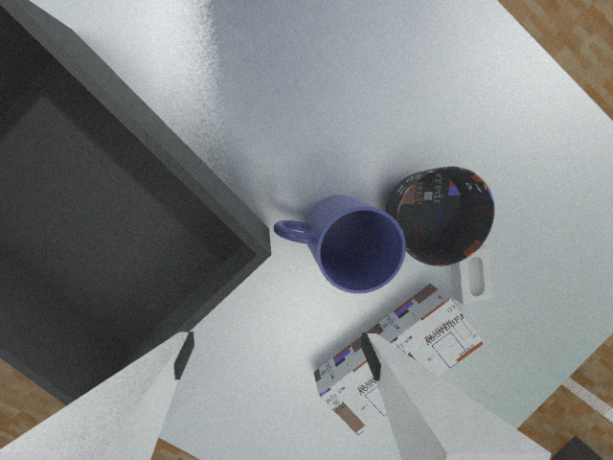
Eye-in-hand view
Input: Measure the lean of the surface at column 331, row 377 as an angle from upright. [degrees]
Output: 0
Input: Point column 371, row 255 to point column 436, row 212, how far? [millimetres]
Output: 97
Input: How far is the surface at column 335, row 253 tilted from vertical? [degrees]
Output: 90
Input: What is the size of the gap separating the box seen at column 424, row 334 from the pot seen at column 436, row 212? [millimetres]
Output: 39
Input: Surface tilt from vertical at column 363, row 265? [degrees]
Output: 0
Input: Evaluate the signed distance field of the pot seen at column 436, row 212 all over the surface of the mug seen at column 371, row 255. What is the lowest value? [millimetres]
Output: 11
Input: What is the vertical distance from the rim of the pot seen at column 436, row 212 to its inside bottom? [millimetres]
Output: 43
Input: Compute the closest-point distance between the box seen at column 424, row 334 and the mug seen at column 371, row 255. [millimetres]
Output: 86
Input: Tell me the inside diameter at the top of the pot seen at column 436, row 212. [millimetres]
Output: 98
